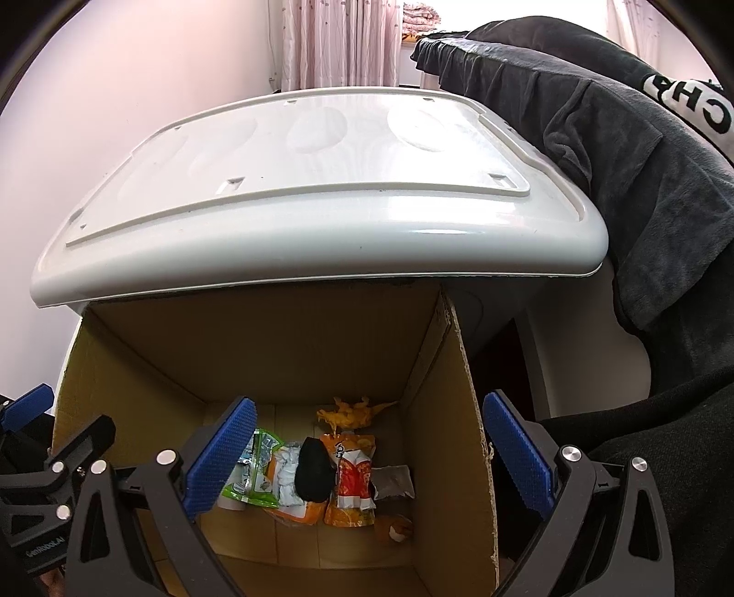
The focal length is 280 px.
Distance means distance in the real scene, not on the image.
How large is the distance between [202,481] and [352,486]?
32.5 centimetres

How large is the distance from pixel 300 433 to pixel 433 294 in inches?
12.81

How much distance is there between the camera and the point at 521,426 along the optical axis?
8.0 centimetres

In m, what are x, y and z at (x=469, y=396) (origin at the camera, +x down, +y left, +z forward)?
(0.047, -0.060, 0.160)

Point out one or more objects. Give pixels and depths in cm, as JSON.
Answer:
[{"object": "open cardboard box", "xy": [293, 348], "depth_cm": 26.4}, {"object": "green wrapper", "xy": [250, 473], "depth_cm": 32.1}, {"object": "white plastic lid-like panel", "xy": [312, 193], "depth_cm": 18.3}]

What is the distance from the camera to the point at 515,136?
28.2cm

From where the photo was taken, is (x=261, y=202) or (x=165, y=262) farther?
(x=261, y=202)

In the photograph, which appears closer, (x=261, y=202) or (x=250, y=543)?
(x=261, y=202)

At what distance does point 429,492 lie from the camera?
0.26 m

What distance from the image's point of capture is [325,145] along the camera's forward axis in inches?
9.21

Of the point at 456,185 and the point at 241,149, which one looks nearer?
the point at 456,185

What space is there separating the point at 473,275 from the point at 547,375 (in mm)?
262

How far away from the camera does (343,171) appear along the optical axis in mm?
198

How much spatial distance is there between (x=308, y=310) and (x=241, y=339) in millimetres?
83

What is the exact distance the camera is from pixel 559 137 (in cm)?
21.0

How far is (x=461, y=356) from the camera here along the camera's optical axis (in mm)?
172

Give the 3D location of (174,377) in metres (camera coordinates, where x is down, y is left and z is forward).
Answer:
(0.084, 0.285, 0.329)

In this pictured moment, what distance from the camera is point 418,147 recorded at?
0.767 feet
